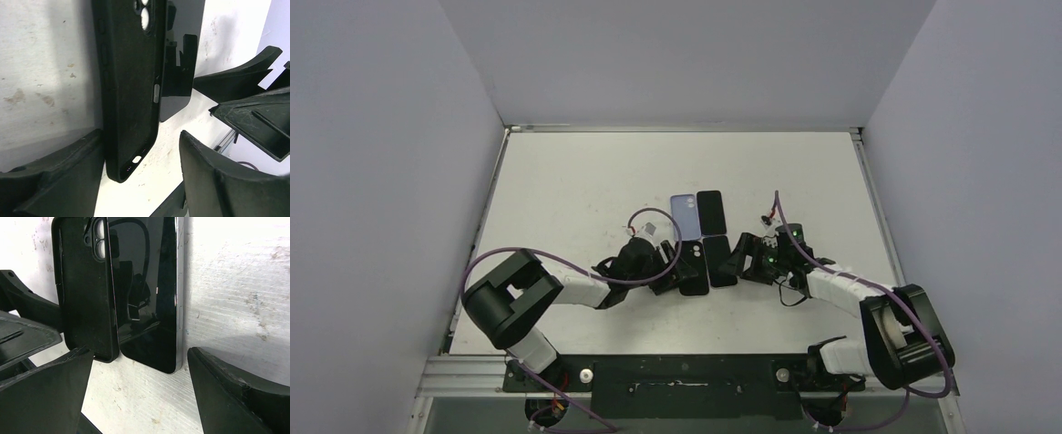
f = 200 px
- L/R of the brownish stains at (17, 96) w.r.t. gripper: left
